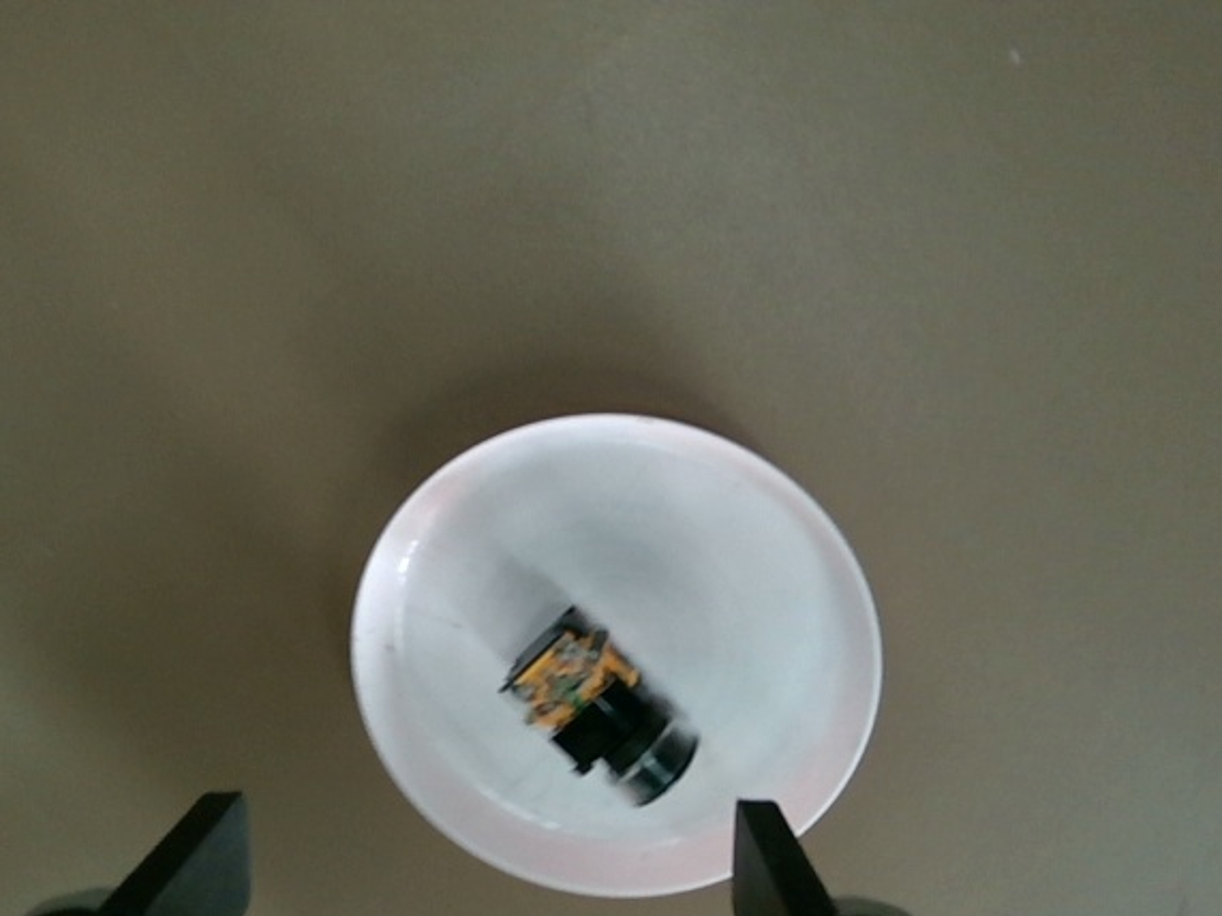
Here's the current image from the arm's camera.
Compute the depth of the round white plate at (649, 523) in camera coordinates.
Estimated at 0.285 meters.
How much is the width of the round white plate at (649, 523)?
It's about 0.184 meters across.
